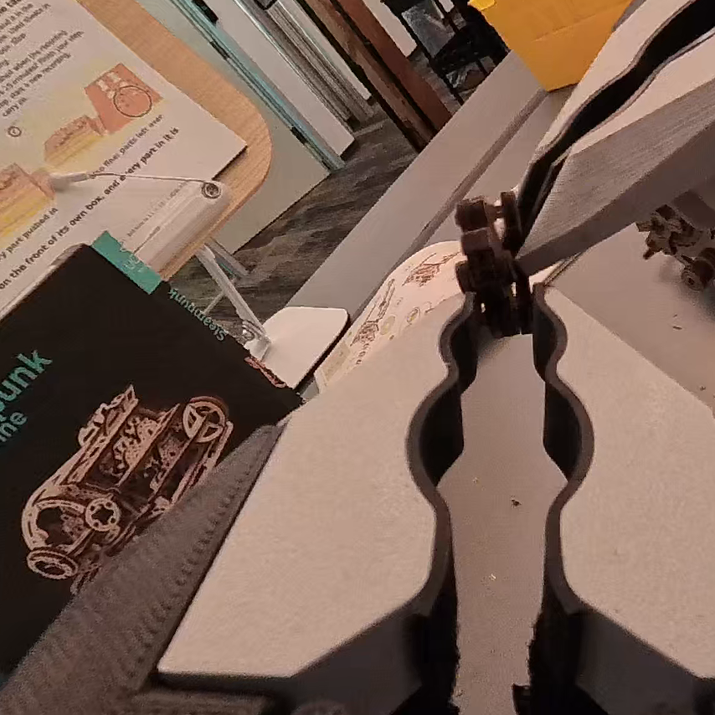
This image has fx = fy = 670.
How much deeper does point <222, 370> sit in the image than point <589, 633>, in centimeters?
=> 36.2
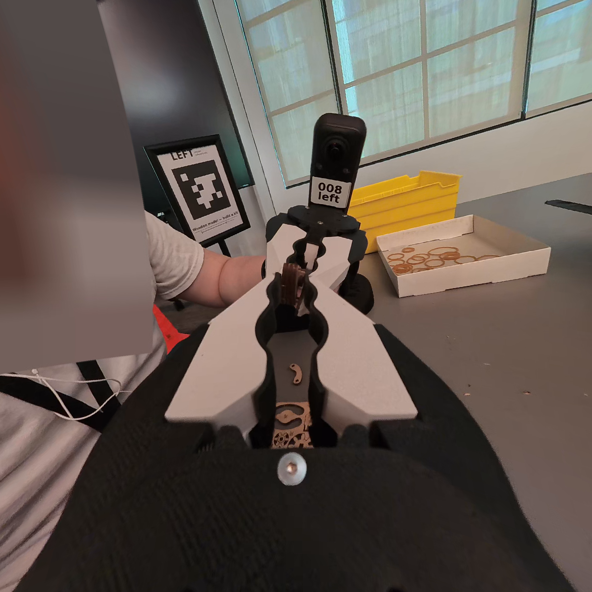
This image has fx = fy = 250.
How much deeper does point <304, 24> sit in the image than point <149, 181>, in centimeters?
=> 81.0
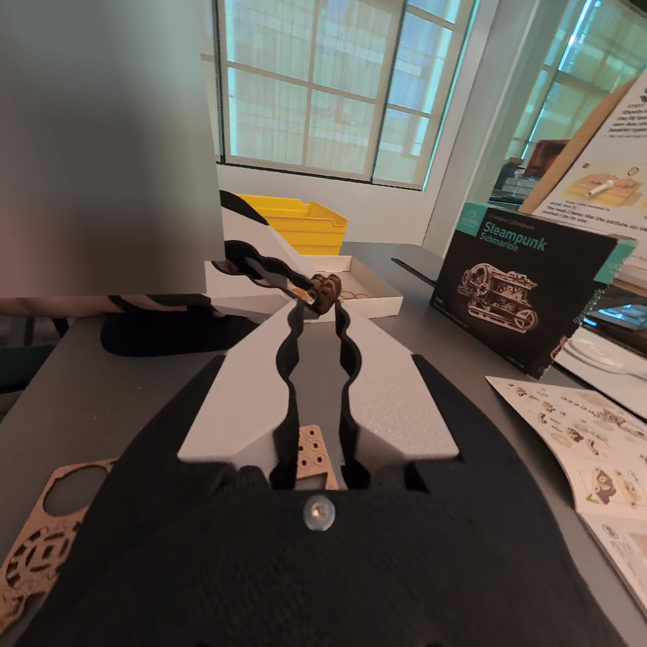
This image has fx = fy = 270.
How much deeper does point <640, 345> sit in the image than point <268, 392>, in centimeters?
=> 197.7
